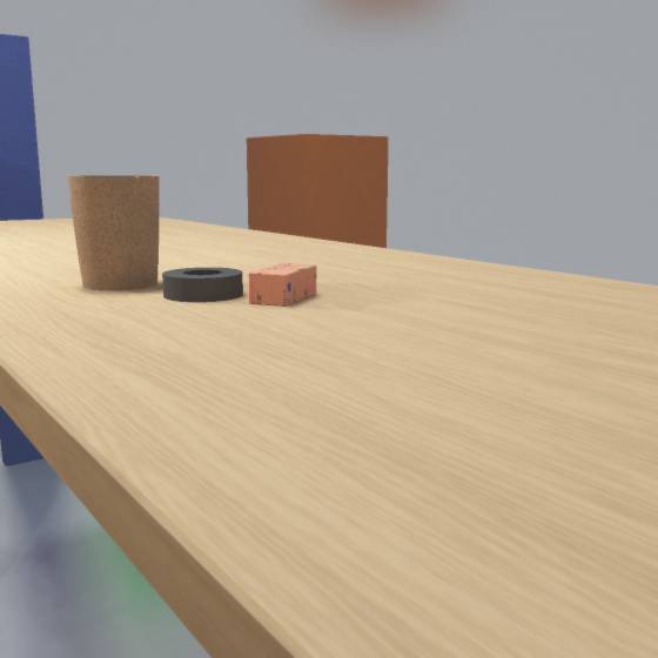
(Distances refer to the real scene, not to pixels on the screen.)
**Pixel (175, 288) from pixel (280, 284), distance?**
around 86 millimetres

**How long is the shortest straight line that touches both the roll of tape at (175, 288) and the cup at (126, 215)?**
around 33 millimetres

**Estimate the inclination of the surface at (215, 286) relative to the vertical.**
around 0 degrees

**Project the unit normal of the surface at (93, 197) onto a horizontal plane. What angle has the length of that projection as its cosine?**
around 2 degrees

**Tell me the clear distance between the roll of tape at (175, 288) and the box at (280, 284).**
around 21 millimetres

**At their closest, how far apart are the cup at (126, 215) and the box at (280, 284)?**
around 116 millimetres

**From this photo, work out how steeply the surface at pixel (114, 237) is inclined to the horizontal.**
around 86 degrees

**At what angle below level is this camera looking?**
around 12 degrees

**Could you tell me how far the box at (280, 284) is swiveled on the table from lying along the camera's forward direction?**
around 21 degrees

